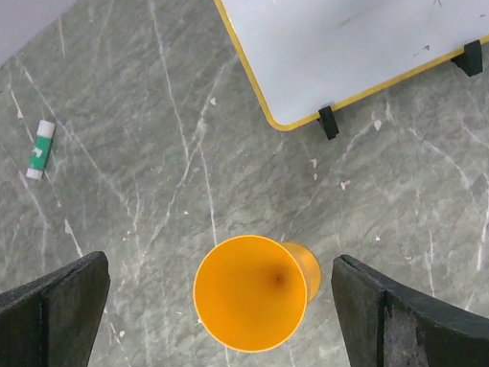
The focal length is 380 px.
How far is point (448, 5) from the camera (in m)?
0.344
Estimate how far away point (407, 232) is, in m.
0.390
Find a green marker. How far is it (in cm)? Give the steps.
Location: (40, 151)
Edges: (33, 179), (48, 122)
Apparent size = √((48 - 33)² + (179 - 122)²) = 59 px
Actual size ≈ 8.1 cm
Distance from the camera = focal length · actual size / apparent size = 380 · 8.1 / 59 = 52.2 cm
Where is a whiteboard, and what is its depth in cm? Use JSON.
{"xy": [317, 49], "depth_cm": 36.6}
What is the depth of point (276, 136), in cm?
43.8
